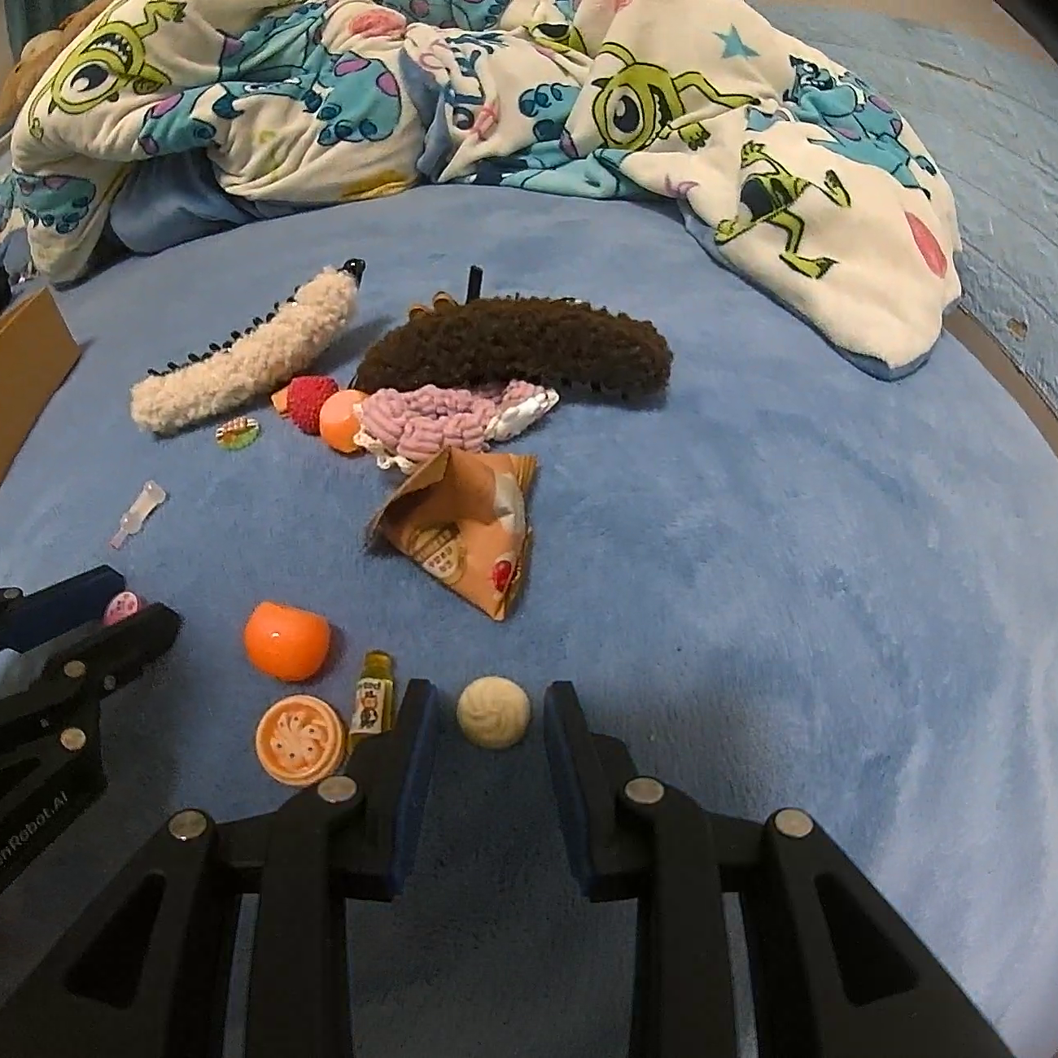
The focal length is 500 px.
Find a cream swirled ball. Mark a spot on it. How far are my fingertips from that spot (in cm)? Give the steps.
Where the fingertips would meet: at (491, 699), depth ≈ 12.9 cm
Cream swirled ball: at (492, 710), depth ≈ 12.0 cm
Forward = object depth - fingertip depth = 12.0 - 12.9 = -0.9 cm
Right of the fingertips ≈ 0.0 cm
Down from the fingertips ≈ 0.0 cm
Total distance = √(forward² + right² + down²) = √((-0.9)² + 0.0² + 0.0²) = 0.9 cm
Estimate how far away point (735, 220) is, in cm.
28.0
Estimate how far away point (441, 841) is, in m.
0.107
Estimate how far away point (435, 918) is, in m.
0.096
